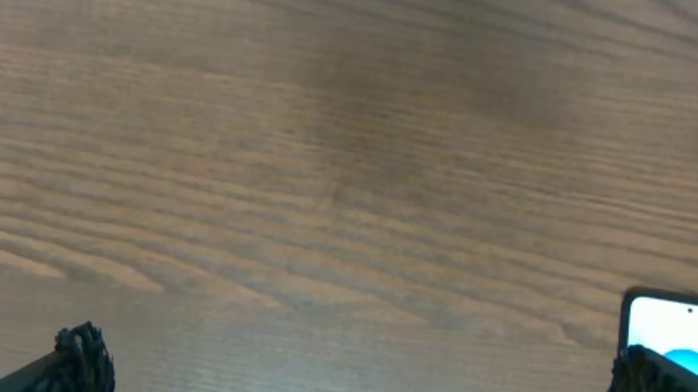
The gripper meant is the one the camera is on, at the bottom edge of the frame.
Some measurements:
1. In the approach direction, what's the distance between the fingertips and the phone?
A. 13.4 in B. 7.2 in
B. 7.2 in
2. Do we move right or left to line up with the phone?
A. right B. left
A. right
